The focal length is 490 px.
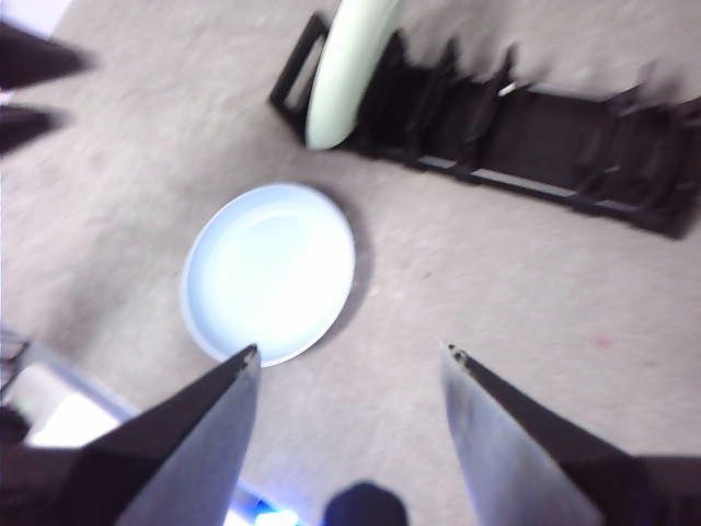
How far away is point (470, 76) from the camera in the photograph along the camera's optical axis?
0.51m

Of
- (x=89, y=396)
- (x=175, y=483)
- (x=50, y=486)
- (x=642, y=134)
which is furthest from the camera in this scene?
(x=89, y=396)

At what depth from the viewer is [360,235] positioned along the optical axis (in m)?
0.52

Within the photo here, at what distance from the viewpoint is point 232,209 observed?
553 mm

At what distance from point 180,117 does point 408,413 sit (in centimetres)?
48.5

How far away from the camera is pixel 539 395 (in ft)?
1.35

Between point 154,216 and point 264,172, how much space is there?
0.15 m

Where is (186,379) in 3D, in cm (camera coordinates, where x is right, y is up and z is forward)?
(-18.5, -12.7, 53.0)

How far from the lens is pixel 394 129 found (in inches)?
20.89

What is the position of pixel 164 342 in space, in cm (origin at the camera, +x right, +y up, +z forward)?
(-21.8, -9.1, 55.4)

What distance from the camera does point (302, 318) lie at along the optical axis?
508mm

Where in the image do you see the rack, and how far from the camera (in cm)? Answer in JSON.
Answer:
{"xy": [526, 132], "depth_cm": 48.5}

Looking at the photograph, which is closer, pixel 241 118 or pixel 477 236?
pixel 477 236

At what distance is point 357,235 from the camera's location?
52.0 centimetres

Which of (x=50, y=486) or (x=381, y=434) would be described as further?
(x=381, y=434)

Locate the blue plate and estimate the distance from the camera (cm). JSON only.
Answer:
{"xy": [271, 273], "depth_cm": 53.8}

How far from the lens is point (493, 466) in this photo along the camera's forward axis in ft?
0.33

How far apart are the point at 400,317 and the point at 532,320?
0.393ft

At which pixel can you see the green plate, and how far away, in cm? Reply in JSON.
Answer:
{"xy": [345, 71], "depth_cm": 40.1}

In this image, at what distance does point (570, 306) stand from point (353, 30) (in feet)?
0.95
